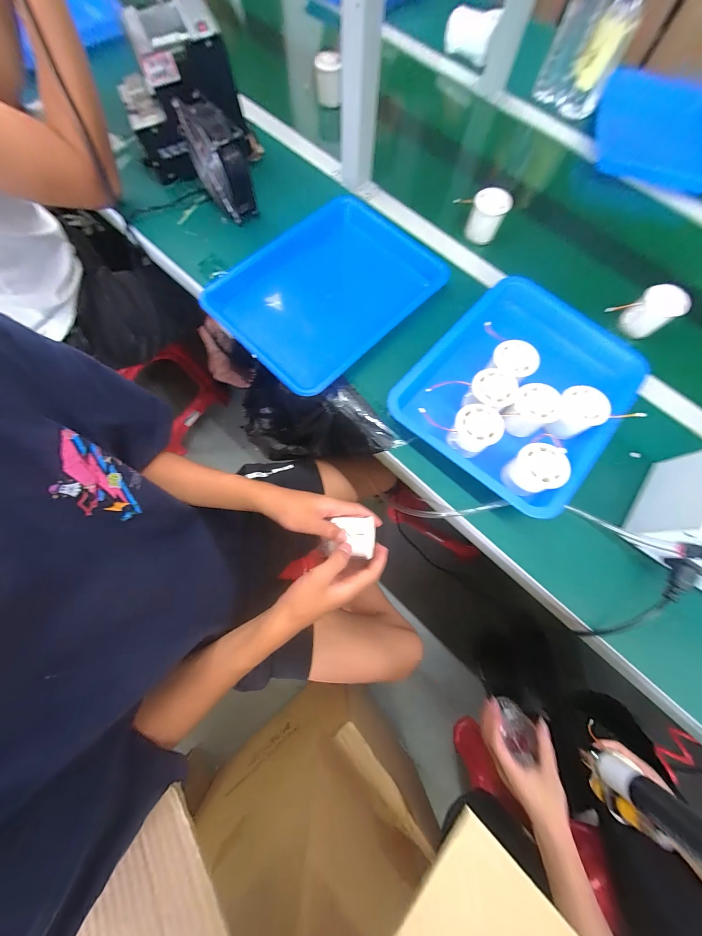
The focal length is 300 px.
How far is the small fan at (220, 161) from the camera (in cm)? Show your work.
Opposite edges: (200, 98), (243, 223)
Physical span ≈ 22.3 cm
Apparent span = √((243 - 200)² + (223 - 98)²) = 132 px
Depth = focal length · physical span / apparent span = 300 · 22.3 / 132 = 50.7 cm
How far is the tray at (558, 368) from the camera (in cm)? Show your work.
Opposite edges: (444, 335), (603, 452)
Physical span ≈ 28.6 cm
Apparent span = √((603 - 444)² + (452 - 335)²) = 197 px
Depth = focal length · physical span / apparent span = 300 · 28.6 / 197 = 43.6 cm
